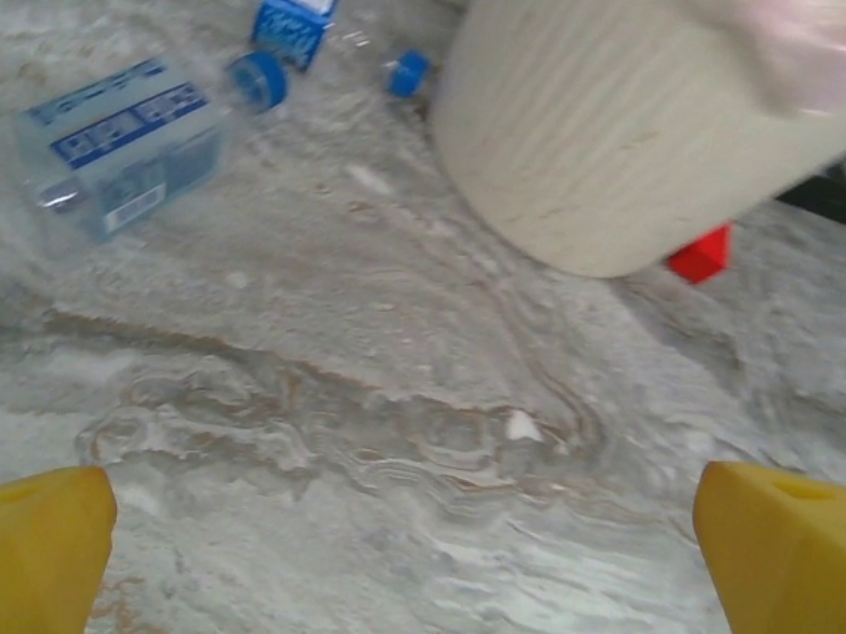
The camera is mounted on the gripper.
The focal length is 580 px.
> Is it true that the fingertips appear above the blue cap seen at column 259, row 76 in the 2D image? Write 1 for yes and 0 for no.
0.
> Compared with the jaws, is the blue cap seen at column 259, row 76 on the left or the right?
Should be left.
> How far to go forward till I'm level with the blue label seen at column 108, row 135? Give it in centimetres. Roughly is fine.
19cm ahead.
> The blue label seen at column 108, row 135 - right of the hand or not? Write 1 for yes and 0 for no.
0
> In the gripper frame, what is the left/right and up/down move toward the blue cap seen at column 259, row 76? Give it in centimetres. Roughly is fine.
It's 8cm to the left and 4cm up in the gripper's frame.
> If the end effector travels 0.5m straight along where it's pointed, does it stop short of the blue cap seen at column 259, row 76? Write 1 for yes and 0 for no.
0
